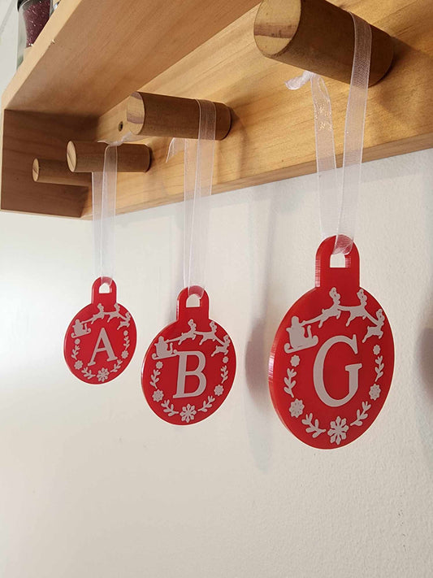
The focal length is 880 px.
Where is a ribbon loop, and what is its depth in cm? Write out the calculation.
Position in the image: (352, 147)
Edge pixels: (335, 253), (352, 14)
Size in the image = √((352 - 335)² + (253 - 14)²) = 240 px
Real size ≈ 10.6 cm
Distance = focal length × real size / size in the image = 880 × 10.6 / 240 = 38.9 cm
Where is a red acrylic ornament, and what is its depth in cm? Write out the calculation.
Position in the image: (332, 357)
Edge pixels: (322, 448), (334, 236)
Size in the image = √((334 - 322)² + (448 - 236)²) = 212 px
Real size ≈ 9.2 cm
Distance = focal length × real size / size in the image = 880 × 9.2 / 212 = 38.2 cm
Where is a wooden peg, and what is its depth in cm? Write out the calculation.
Position in the image: (171, 116)
Edge pixels: (127, 111), (231, 123)
Size in the image = √((231 - 127)² + (123 - 111)²) = 105 px
Real size ≈ 5.5 cm
Distance = focal length × real size / size in the image = 880 × 5.5 / 105 = 46.1 cm
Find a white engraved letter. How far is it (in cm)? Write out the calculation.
Position in the image: (348, 368)
Edge pixels: (331, 406), (339, 335)
Size in the image = √((339 - 331)² + (406 - 335)²) = 71 px
Real size ≈ 3.1 cm
Distance = focal length × real size / size in the image = 880 × 3.1 / 71 = 38.4 cm
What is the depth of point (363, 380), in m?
0.39
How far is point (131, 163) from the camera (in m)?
0.59
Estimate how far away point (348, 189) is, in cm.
38.6
